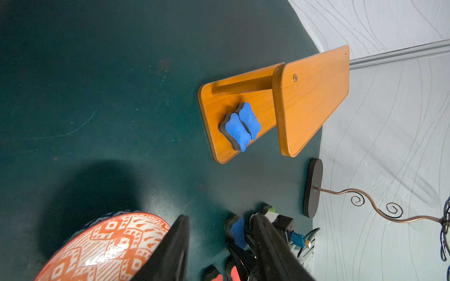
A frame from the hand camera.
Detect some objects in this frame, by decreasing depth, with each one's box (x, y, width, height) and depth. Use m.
1. metal scroll stand: [303, 159, 147, 103], 0.593 m
2. blue eraser: [234, 102, 27, 38], 0.287 m
3. blue eraser: [219, 113, 32, 39], 0.266 m
4. orange patterned bowl: [35, 212, 135, 69], 0.179 m
5. wooden shelf: [198, 45, 151, 118], 0.171 m

